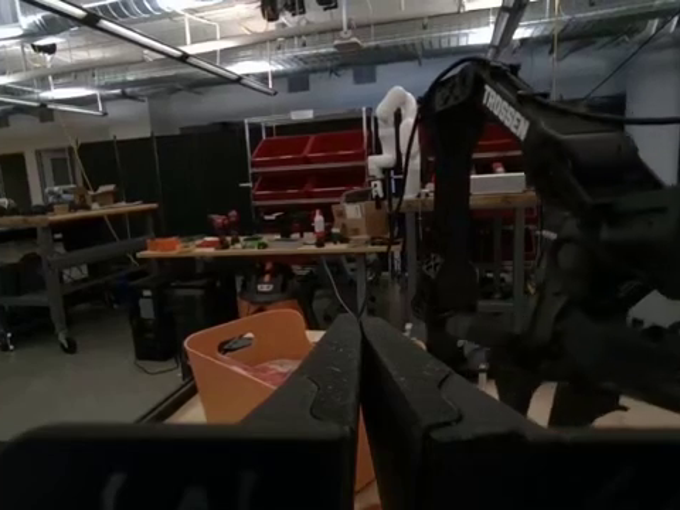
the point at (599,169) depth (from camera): 37 centimeters
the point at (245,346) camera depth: 63 centimeters
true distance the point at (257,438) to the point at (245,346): 62 centimeters
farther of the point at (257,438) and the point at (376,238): the point at (376,238)
